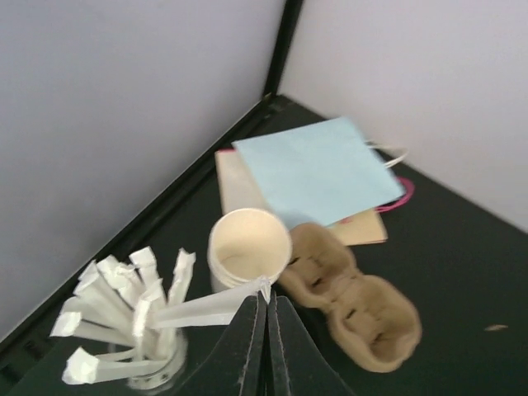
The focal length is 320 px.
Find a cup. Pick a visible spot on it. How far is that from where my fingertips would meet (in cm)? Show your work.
Where the fingertips would meet: at (267, 311), depth ≈ 9.6 cm
Cup: at (250, 242), depth ≈ 41.9 cm
Forward = object depth - fingertip depth = 41.9 - 9.6 = 32.3 cm
Right of the fingertips ≈ -1.9 cm
Down from the fingertips ≈ 2.2 cm
Total distance = √(forward² + right² + down²) = √(32.3² + (-1.9)² + 2.2²) = 32.4 cm
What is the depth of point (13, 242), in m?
0.34
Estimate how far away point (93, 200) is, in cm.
42.1
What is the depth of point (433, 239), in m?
0.59
